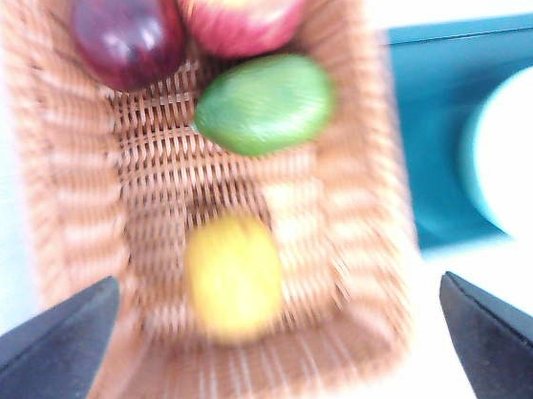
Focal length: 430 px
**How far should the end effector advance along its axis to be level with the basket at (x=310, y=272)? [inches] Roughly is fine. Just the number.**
6

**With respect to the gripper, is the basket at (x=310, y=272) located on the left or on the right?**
right

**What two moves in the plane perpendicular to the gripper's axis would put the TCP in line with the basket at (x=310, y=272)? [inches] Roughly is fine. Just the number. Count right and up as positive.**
(1, -4)

